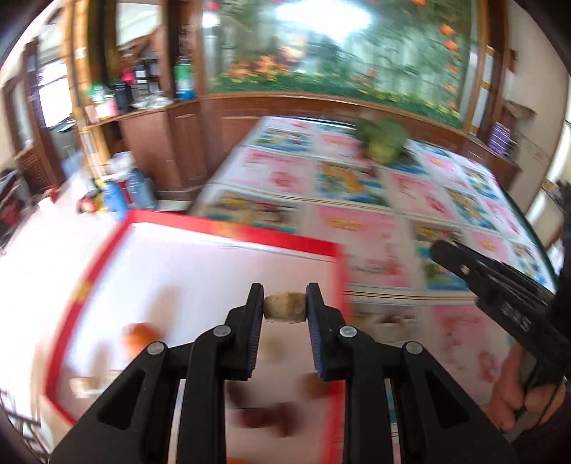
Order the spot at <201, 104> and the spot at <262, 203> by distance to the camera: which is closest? spot at <262, 203>
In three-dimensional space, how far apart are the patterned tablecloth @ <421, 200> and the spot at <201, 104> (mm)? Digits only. 1339
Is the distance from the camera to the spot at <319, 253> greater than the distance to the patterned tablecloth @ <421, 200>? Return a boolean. False
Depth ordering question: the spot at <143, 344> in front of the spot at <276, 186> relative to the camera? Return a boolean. True
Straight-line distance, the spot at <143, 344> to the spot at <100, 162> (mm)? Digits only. 2020
